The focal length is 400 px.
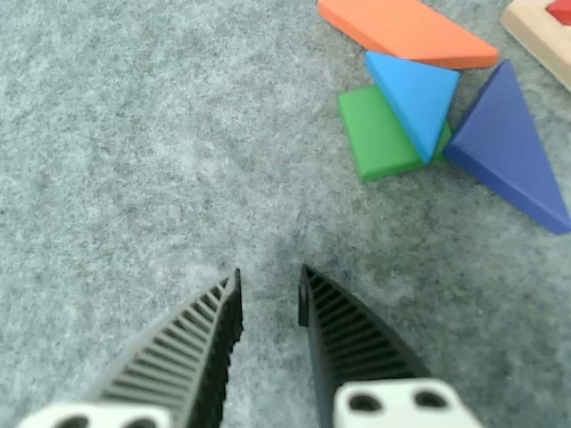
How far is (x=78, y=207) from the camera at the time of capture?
0.17 meters

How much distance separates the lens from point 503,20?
0.491 feet

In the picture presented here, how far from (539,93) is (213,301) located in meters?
0.14

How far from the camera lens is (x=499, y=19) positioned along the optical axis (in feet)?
0.50

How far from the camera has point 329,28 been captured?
0.16 meters

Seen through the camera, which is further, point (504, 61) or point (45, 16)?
point (45, 16)

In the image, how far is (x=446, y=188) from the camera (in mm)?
143

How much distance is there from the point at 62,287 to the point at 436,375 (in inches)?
5.58

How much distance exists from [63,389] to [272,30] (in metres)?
0.16

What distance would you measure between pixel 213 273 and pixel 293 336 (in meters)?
0.04

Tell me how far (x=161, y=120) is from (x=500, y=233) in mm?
135

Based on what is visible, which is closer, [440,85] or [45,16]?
[440,85]

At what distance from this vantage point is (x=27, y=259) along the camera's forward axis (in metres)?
0.17

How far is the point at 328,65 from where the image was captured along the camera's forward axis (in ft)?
0.53

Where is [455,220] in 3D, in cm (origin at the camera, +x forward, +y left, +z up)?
(13.9, -5.9, 0.1)

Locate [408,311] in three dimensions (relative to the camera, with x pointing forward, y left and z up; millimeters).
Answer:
(135, -42, -30)

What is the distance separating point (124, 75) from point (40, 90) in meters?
0.04

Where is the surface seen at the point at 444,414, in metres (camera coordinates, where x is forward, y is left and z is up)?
(0.070, -0.028, -0.033)

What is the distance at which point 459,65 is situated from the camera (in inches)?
5.57

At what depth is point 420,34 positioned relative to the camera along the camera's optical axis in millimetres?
142
